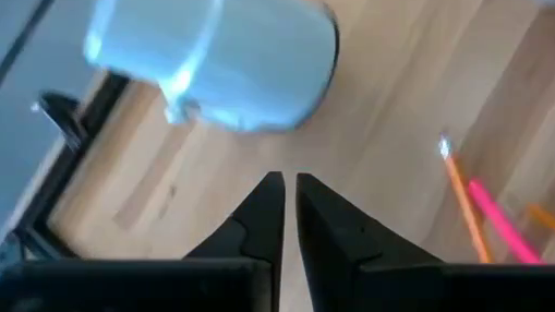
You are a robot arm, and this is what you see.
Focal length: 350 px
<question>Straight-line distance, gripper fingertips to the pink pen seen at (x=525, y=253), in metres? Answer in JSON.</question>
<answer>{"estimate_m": 0.257}</answer>
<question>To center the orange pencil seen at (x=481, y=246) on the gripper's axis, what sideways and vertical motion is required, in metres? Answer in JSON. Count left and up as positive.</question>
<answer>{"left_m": -0.163, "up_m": -0.123}</answer>
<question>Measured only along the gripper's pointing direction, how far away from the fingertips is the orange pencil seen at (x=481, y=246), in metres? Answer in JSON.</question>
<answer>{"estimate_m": 0.133}</answer>
